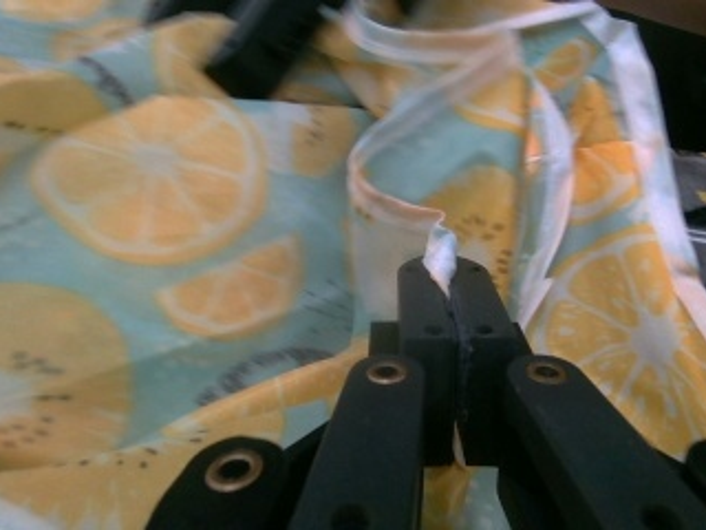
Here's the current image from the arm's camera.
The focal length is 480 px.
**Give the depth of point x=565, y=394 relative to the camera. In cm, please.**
Roughly 6.4cm

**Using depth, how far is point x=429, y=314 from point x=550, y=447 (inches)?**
Roughly 1.4in

